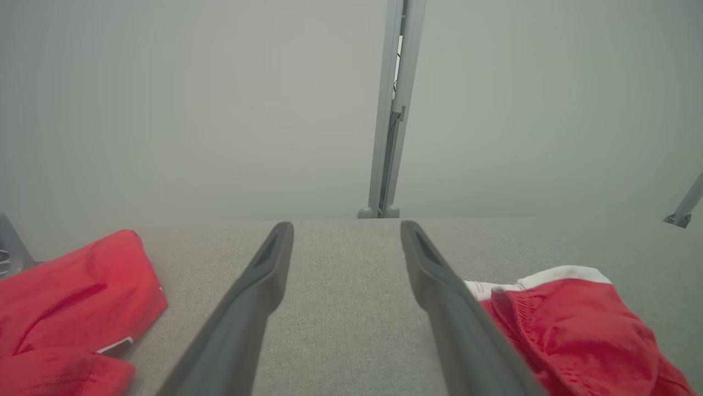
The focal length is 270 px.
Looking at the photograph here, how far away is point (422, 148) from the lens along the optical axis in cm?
68.8

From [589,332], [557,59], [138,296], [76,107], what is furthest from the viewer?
[557,59]

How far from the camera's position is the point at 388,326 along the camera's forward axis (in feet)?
0.828

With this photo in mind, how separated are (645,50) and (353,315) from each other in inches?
36.70

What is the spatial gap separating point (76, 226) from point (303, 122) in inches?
26.16

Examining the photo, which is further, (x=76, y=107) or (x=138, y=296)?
(x=76, y=107)

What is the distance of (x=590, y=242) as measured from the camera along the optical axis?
0.419 meters

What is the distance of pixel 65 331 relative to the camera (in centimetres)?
17.8

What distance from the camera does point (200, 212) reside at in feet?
2.289

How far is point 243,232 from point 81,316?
207mm

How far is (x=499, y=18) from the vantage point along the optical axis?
0.561 meters

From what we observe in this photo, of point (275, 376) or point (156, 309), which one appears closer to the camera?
point (275, 376)

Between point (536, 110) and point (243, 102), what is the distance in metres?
0.706

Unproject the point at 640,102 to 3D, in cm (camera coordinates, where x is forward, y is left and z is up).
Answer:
(66.3, -75.8, 28.6)

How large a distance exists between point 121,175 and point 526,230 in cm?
87.3

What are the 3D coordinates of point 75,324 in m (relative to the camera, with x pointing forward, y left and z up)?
(0.185, 0.202, -0.083)

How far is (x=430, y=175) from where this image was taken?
725 millimetres

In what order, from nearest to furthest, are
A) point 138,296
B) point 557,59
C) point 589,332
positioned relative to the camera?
point 589,332 < point 138,296 < point 557,59

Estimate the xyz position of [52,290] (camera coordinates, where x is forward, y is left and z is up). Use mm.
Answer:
(203, 242, -64)

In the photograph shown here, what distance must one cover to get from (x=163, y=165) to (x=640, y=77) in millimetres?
1201

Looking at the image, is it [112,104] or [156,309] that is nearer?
[156,309]

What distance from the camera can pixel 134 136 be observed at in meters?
0.590

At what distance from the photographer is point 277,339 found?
235mm
